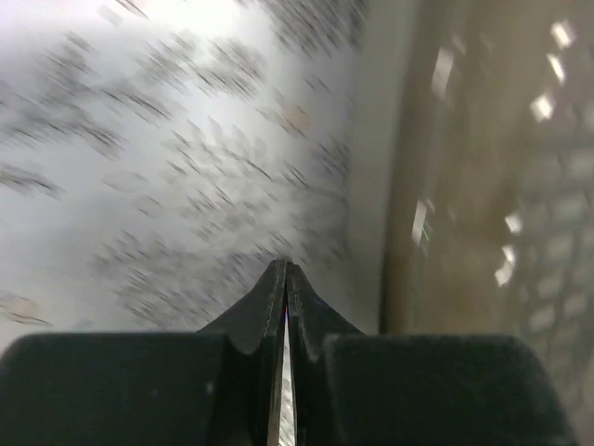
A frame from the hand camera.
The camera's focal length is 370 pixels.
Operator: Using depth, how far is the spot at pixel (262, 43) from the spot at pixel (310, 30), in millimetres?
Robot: 18 millimetres
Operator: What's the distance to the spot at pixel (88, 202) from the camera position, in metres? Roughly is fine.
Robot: 0.12 metres
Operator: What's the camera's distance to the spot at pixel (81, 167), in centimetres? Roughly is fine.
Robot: 12 centimetres
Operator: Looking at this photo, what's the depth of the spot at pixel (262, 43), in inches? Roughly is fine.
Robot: 5 inches
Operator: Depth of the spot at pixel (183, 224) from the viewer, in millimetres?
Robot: 133 millimetres
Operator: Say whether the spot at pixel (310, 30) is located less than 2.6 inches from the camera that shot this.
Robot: no
